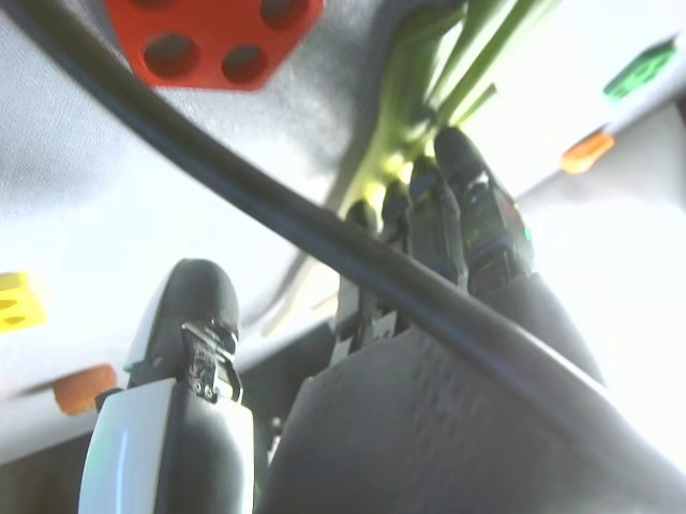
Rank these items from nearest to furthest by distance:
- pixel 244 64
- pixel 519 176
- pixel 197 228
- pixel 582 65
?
pixel 244 64, pixel 197 228, pixel 582 65, pixel 519 176

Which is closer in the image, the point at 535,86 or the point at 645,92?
the point at 535,86

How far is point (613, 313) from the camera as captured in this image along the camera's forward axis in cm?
47.0

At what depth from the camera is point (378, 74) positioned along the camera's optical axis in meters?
0.130

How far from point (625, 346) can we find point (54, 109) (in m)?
0.602

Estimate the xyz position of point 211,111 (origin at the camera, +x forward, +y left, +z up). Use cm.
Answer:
(11.0, 4.8, 4.9)

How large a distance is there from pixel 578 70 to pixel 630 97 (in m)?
0.153

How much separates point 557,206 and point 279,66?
473 mm

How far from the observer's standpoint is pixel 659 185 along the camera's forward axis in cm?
41.9

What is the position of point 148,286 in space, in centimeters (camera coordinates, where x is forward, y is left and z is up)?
(20.4, 12.6, -1.2)

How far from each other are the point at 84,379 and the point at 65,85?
0.939 ft

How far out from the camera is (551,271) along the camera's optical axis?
0.494 meters

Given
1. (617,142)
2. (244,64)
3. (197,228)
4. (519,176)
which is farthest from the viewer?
(617,142)

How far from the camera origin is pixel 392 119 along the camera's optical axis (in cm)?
13.6

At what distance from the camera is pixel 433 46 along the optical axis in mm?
109

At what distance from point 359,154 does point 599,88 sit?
0.203m

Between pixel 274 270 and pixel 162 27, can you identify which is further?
pixel 274 270

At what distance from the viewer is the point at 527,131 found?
0.260 meters

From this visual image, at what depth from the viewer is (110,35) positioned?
0.077 m

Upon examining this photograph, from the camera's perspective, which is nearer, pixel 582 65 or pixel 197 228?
pixel 197 228

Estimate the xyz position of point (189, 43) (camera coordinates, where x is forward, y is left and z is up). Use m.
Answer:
(0.086, 0.044, 0.056)

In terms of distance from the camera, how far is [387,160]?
0.156 meters

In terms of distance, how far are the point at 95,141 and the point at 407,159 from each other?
0.370 ft
